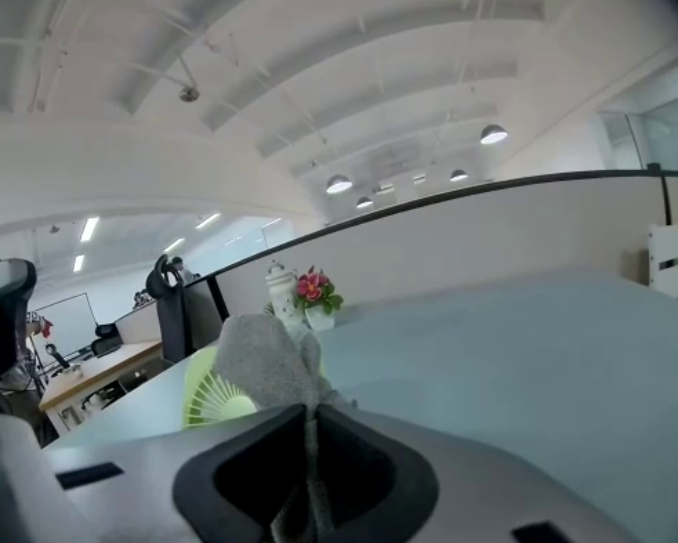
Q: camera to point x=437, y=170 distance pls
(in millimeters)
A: about 5098 mm
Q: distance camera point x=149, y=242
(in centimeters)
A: about 393.0 cm
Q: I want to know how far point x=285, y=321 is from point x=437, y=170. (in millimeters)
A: about 6042 mm
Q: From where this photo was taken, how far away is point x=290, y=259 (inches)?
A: about 25.8 in
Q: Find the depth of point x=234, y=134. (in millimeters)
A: about 3236 mm
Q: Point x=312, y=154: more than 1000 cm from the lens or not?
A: no
